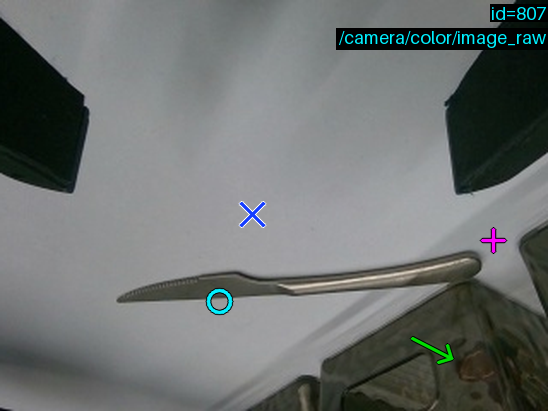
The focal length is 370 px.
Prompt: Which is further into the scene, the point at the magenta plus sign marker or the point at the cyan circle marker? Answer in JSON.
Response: {"answer": "point at the cyan circle marker"}

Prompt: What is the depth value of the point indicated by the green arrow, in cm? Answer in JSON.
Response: {"answer_cm": 19}

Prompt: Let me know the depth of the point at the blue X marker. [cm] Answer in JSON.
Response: {"answer_cm": 19}

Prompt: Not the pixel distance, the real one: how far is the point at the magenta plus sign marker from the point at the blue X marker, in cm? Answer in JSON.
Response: {"answer_cm": 13}

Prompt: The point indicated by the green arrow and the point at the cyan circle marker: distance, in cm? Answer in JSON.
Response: {"answer_cm": 15}

